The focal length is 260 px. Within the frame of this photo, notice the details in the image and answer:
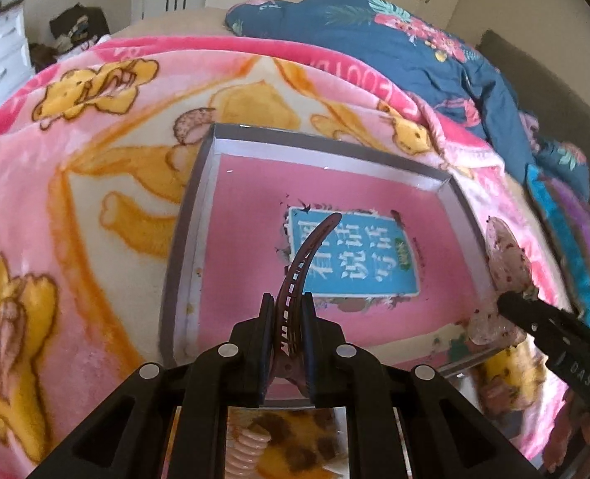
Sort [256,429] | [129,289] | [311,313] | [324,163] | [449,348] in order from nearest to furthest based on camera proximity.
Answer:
[311,313] < [256,429] < [129,289] < [449,348] < [324,163]

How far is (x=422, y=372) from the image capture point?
0.07m

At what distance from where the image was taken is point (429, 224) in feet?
0.89

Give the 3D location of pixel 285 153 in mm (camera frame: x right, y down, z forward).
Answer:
(-9, -89, 254)

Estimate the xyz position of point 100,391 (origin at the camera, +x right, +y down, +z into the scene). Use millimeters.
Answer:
(-126, 100, 108)

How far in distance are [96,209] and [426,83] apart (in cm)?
58.8

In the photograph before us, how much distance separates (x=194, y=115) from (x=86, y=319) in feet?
0.84

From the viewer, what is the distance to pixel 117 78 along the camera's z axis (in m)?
0.27

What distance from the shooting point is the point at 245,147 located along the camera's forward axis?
0.798ft

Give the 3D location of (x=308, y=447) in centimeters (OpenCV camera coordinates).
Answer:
(1.0, 13.5, 12.5)

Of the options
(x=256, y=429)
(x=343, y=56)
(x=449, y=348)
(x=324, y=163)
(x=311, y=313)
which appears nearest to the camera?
(x=311, y=313)

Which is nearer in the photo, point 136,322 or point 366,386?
point 366,386

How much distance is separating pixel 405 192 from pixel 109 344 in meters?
0.34

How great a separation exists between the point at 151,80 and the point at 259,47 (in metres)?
0.21

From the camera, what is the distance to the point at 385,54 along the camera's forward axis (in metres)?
0.37

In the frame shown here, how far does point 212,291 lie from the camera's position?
17.3 cm

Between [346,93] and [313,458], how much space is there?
1.537 feet

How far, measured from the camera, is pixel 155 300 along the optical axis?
156 millimetres

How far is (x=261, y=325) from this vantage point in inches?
3.56

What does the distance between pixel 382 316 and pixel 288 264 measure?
0.291ft

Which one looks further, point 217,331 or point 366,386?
point 217,331

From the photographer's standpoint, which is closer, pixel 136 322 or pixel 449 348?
pixel 136 322

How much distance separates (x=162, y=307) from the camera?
12.2cm
